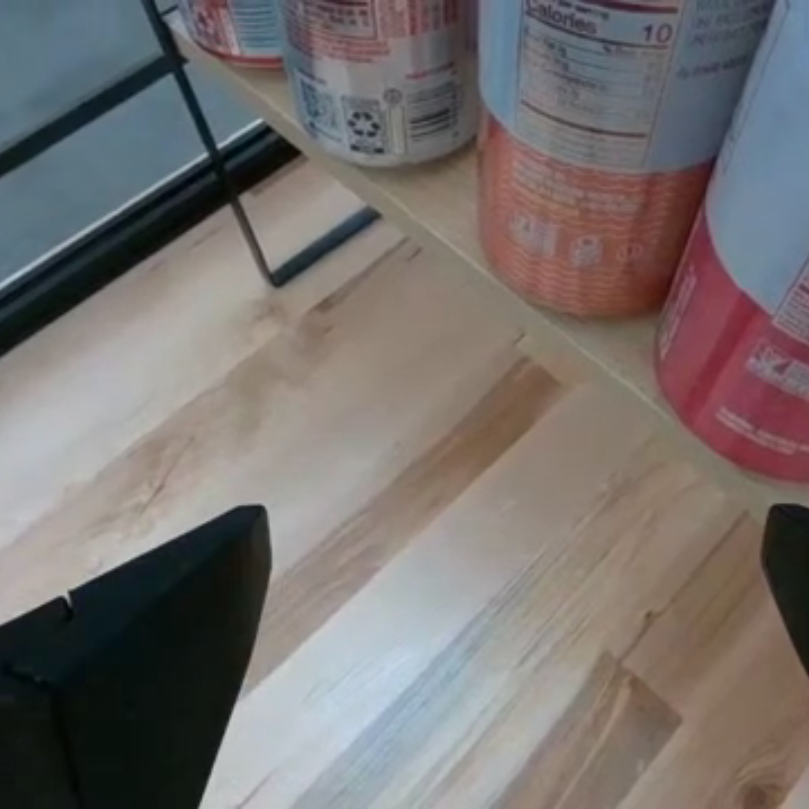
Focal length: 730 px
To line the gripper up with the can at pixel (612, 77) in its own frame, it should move 1.9 cm to the right and 6.8 cm up.
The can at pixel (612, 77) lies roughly 8.5 cm from the fingertips.
